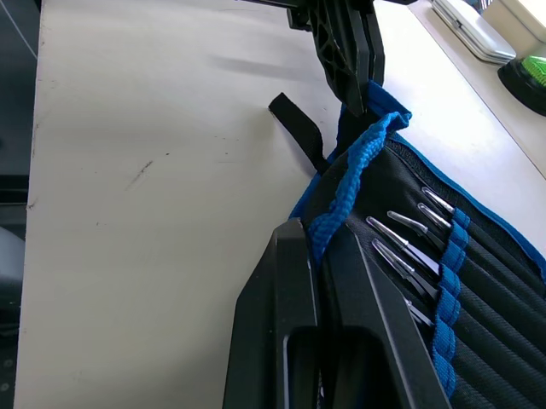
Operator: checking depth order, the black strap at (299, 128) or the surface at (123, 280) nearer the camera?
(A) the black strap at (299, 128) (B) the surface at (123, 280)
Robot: B
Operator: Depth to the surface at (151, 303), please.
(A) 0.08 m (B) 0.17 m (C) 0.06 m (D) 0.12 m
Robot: D
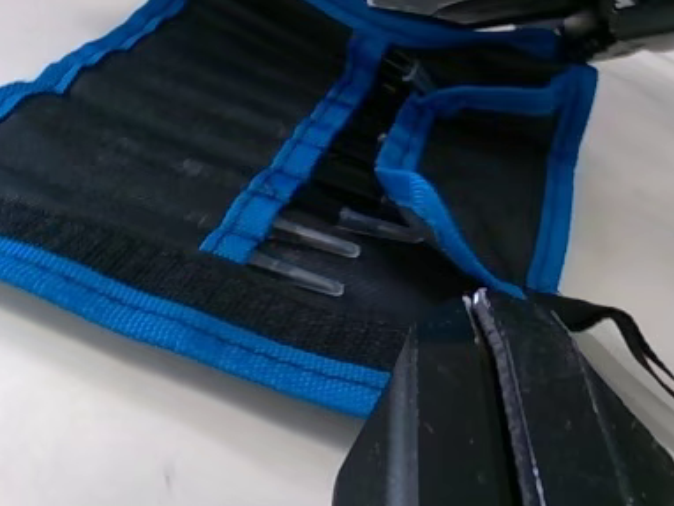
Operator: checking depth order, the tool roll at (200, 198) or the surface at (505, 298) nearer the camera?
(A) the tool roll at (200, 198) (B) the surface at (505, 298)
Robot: B
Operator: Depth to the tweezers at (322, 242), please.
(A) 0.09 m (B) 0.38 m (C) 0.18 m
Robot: C
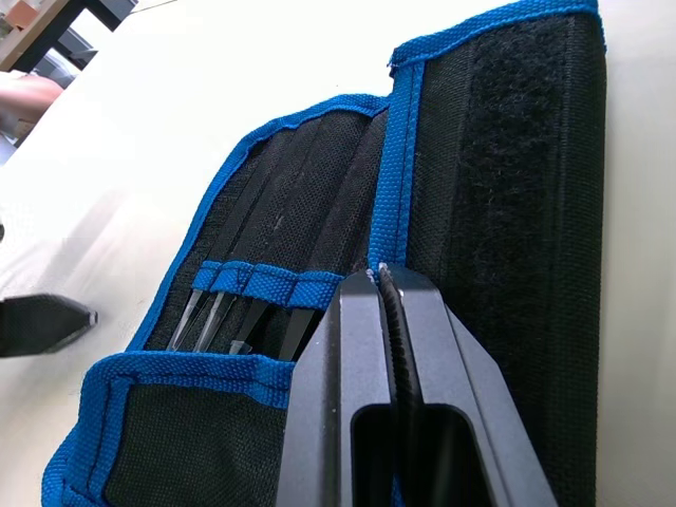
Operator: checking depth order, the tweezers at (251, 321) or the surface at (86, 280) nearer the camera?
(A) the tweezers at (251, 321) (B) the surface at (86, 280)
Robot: A
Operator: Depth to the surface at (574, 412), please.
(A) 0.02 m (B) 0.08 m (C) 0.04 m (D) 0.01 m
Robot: B
